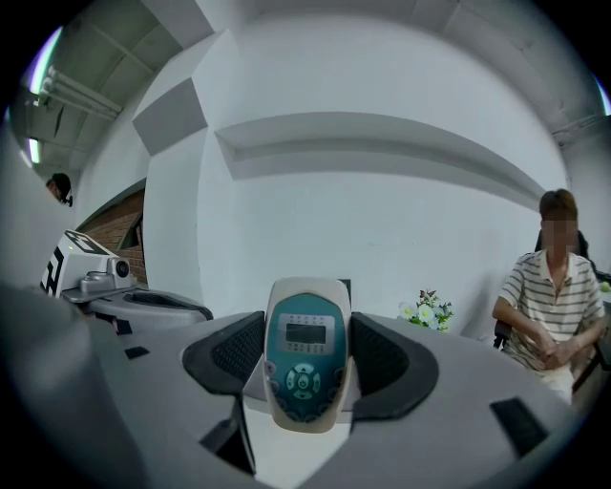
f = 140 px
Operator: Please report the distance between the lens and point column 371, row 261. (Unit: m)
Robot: approximately 0.545 meters
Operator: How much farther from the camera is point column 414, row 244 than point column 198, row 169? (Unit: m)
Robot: approximately 0.132 meters
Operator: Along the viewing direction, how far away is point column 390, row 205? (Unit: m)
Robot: approximately 0.529 meters
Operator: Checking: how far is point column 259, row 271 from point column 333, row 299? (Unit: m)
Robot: approximately 0.557 meters
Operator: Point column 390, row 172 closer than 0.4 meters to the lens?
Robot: no
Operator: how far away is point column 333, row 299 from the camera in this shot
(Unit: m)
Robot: approximately 0.088 meters
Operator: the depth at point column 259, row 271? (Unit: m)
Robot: approximately 0.591 meters
